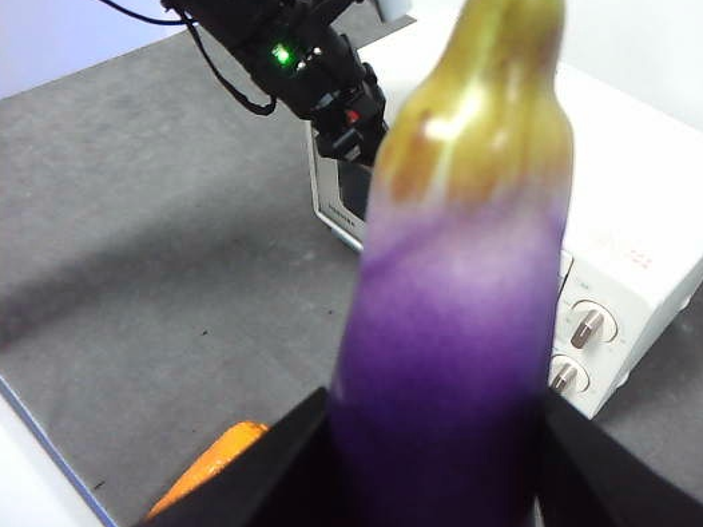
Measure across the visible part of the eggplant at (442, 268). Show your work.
Real size: about 3.1 cm
Opposite edges: (362, 261), (556, 279)
Size in pixels = sqrt((556 - 362)^2 + (279 - 261)^2) = 195 px
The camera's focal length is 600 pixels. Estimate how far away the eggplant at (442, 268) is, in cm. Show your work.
Depth = focal length * real size / size in pixels = 600 * 3.1 / 195 = 9.5 cm
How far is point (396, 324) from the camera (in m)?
0.090
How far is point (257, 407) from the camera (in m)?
0.542
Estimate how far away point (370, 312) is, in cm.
9.3
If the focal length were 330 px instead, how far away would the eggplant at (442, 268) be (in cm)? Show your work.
Depth = focal length * real size / size in pixels = 330 * 3.1 / 195 = 5.2 cm
